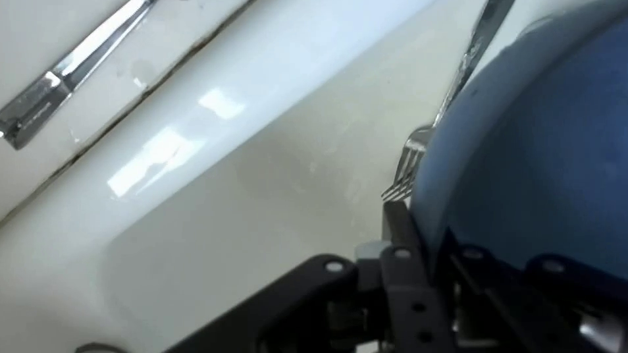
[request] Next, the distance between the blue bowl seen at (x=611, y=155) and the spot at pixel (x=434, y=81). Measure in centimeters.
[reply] 23.8
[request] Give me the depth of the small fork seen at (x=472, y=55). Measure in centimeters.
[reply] 38.1
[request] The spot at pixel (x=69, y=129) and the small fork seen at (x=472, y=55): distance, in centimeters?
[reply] 29.2
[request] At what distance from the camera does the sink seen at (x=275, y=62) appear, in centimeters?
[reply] 20.7
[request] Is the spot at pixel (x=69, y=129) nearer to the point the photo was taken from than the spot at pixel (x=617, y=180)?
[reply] no
